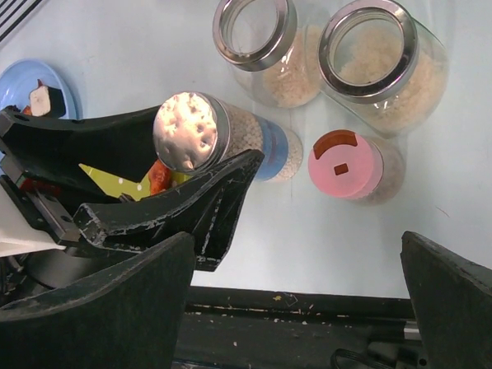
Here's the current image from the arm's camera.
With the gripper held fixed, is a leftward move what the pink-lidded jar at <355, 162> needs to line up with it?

Yep.

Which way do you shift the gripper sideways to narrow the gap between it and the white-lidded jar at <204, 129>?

left

